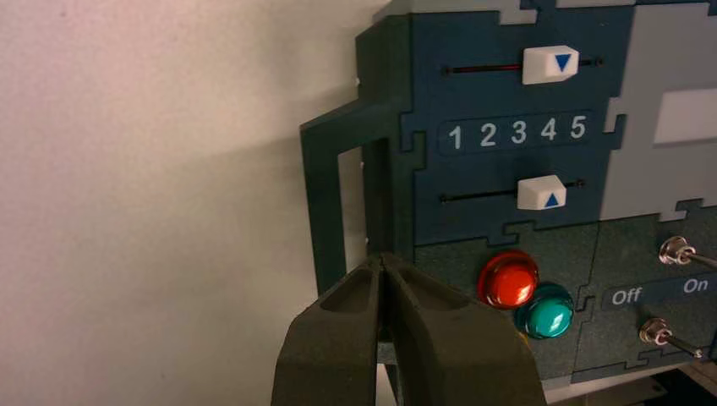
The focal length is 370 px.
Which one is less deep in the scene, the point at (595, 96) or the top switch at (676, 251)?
point at (595, 96)
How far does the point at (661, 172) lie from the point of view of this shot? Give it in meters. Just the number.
0.186
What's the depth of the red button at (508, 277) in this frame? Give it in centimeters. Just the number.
18.0
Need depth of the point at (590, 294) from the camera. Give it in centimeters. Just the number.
20.3
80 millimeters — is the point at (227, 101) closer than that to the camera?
no
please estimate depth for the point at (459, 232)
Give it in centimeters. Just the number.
17.6
